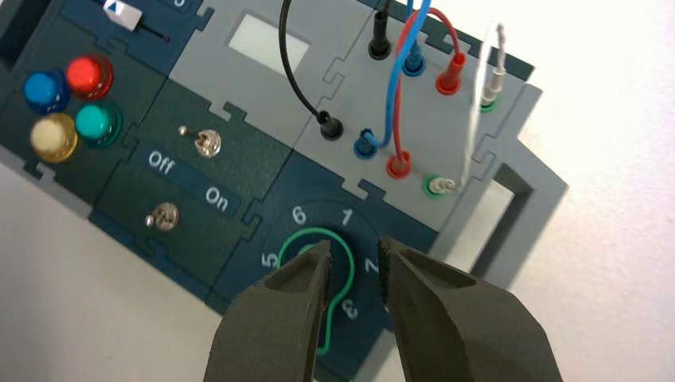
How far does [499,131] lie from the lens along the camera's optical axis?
198mm

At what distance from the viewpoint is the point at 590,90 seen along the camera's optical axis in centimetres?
26.0

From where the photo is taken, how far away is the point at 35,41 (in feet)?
0.807

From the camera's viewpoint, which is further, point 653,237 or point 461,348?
point 653,237

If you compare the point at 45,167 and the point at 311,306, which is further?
the point at 45,167

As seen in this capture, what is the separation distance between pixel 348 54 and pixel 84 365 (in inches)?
13.05

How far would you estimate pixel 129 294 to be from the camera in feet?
0.924

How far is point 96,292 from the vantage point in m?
0.287

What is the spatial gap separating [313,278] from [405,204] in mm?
115

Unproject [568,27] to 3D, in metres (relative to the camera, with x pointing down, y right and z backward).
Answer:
(-0.130, 0.185, -0.263)

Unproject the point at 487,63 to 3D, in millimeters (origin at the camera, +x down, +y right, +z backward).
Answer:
(-77, 93, -201)

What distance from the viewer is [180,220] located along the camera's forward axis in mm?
220

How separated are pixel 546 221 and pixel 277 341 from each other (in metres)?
0.184

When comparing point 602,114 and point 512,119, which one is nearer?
point 512,119

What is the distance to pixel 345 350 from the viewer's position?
197mm

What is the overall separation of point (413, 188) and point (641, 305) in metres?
0.208

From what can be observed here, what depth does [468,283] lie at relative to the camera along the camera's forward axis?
0.091 meters

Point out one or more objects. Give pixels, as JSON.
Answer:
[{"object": "green knob", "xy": [306, 248]}, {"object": "red wire", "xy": [397, 96]}]
